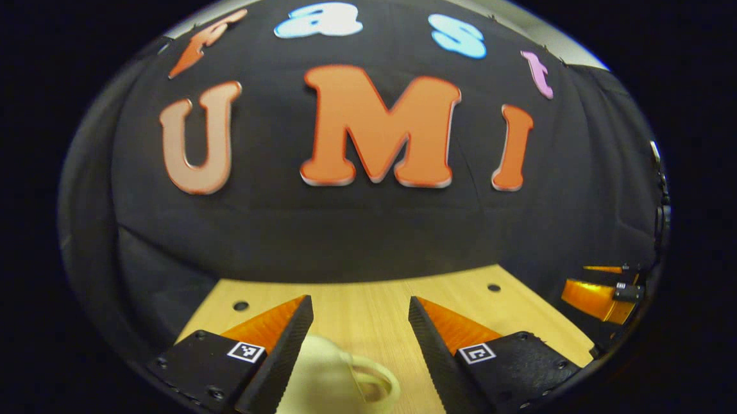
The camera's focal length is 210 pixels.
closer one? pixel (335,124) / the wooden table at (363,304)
pixel (335,124)
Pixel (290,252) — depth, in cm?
54.0 centimeters
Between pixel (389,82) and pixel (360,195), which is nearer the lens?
pixel (389,82)
